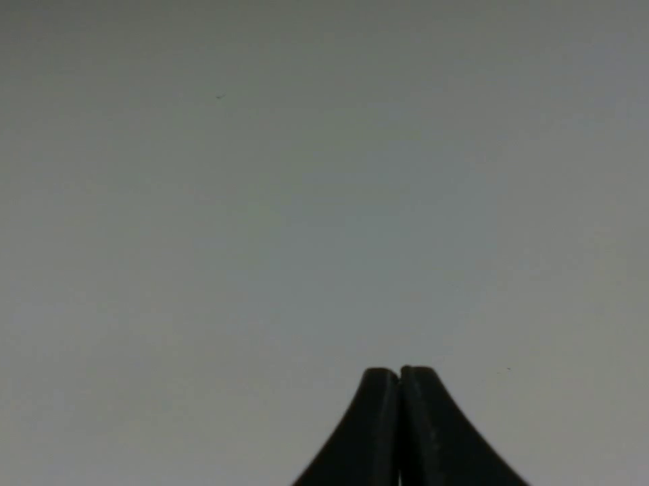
[request] Guess how far the surface at [136, 165] is from the lens. Give it in centimetres. A rough figure will do. Say it as you would aloud.
[reply] thirty-seven centimetres
[request] Would the surface at [510, 136] be more than 40 centimetres from the camera in this shot? Write 1 for yes and 0 for no.
[reply] 0
[request] What's farther from the viewpoint: the surface at [245, 41] or the surface at [541, 331]?
[reply] the surface at [245, 41]
[request] Determine the distance from the surface at [634, 197] to the surface at [136, 165]. Give it in centimetres. A rough figure will do. Say it as you would aloud.
[reply] twenty-eight centimetres
[request] What's the range from the camera to the surface at [230, 138]? Give it in centimetres. A rough figure will do. Say it as you would aloud.
[reply] thirty-six centimetres
[request] Compute the depth of the surface at [634, 197] in camera coordinates. Give it in centimetres. A rough figure will do. Say it as you would aloud.
[reply] thirty-two centimetres
[request] Check: the surface at [136, 178] nearer than 24 centimetres to camera? Write 1 for yes and 0 for no.
[reply] 0
